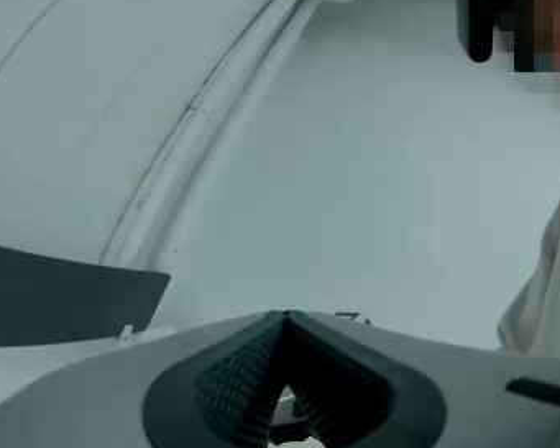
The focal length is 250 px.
Please report the distance between the lens and the spot at pixel <275, 68>. Answer in centimetres. Roughly is fine. Reply in plain English.
=> The range from the camera to the spot at pixel <275, 68> is 110 centimetres.
Depth to the spot at pixel <258, 76>, please. Answer in centimetres. Roughly is fine. Reply in plain English.
=> Along the camera's viewing axis, the spot at pixel <258, 76> is 107 centimetres out.
Less than 50 centimetres from the camera: is that where the spot at pixel <490, 312> is?
=> No
How far does the spot at pixel <258, 76> sit from the spot at pixel <490, 312> in centimetres? Roughly is fine. Reply in plain English.
=> The Euclidean distance from the spot at pixel <490, 312> to the spot at pixel <258, 76> measures 144 centimetres.
